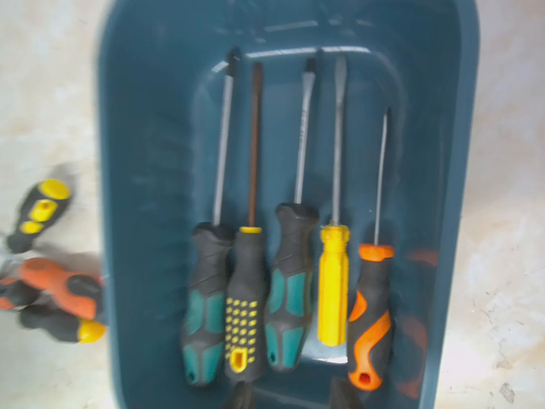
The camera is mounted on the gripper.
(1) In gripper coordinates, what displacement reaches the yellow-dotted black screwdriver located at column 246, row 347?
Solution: 3.1 cm to the left, 5.2 cm down, 6.0 cm forward
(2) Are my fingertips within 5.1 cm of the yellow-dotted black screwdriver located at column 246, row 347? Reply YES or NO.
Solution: NO
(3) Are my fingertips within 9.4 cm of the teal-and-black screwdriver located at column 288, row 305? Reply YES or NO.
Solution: YES
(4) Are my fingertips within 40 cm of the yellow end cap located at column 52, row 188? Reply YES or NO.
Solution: YES
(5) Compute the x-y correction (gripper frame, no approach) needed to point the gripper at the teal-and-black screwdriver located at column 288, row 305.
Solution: 0.4 cm to the left, 2.1 cm down
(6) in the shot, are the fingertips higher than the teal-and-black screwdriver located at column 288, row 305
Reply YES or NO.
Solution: NO
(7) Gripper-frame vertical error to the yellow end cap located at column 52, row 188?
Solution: 2.1 cm up
